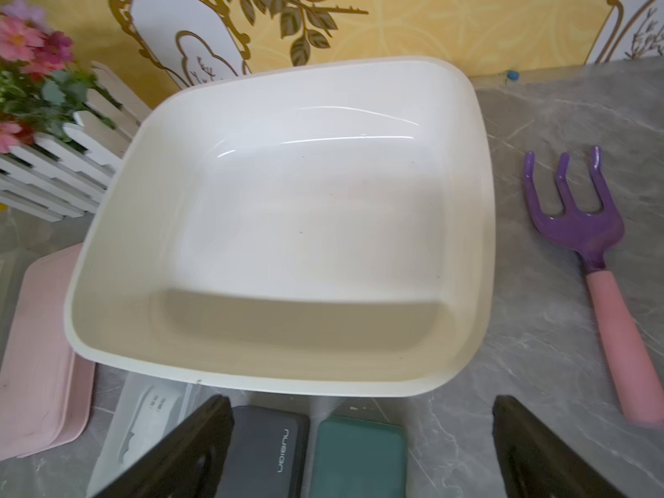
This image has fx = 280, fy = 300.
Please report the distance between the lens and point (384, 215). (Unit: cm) 29.5 centimetres
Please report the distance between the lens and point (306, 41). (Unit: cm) 35.3 centimetres
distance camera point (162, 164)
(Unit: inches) 13.8 inches
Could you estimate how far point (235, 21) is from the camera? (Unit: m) 0.350 metres
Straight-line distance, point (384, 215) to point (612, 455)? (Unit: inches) 9.9 inches
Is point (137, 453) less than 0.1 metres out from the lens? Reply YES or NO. NO
